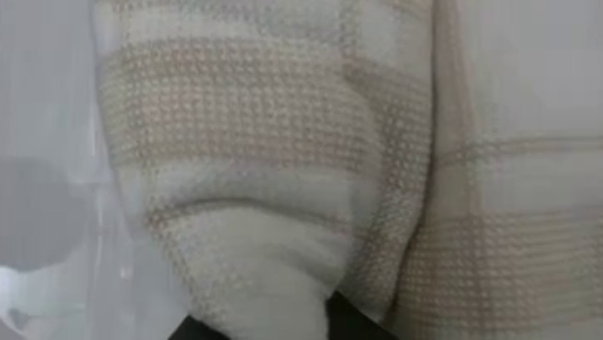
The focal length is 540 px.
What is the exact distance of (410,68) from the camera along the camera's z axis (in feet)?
0.374

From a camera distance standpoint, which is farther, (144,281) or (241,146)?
(144,281)

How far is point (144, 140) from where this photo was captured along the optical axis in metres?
0.098

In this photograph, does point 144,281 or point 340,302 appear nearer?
point 340,302

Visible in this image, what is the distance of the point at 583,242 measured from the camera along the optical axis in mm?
109

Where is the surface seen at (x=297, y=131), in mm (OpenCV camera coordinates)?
(-1, -7, 101)

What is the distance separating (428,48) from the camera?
11.8cm

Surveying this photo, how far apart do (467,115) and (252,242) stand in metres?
0.054

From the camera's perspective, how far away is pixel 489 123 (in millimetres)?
116

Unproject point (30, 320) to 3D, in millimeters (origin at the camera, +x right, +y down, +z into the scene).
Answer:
(-84, 46, 154)

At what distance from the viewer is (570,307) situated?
0.107 meters

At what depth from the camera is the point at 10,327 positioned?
6.22 inches

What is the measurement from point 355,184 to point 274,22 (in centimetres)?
3.4

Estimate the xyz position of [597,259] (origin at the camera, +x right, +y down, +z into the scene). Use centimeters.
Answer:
(5.5, 1.7, 10.8)

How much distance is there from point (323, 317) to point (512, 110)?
0.059m

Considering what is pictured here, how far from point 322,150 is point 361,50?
0.022 metres

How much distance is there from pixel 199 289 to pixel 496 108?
70 millimetres

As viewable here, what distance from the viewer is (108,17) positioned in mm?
105

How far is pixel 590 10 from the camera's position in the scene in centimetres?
11.6

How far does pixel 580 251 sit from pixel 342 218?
0.046m
